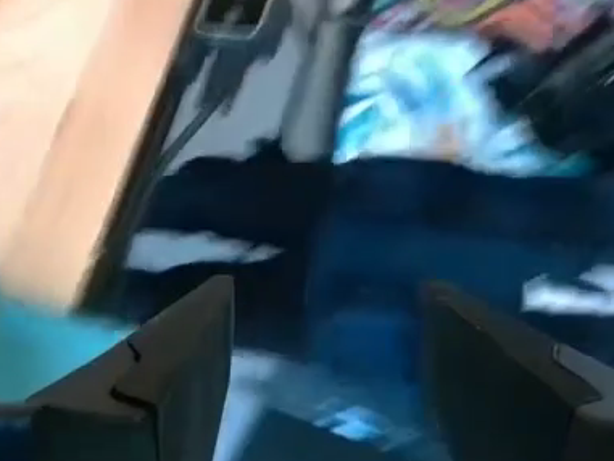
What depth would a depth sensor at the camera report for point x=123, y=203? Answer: 11.3 in
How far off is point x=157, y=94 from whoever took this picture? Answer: 11.5 in
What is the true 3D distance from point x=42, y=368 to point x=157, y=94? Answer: 6.2 in
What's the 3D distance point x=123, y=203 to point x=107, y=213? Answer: 0.5 in
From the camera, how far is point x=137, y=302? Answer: 12.2 in
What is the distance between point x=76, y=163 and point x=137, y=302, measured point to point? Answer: 3.8 in
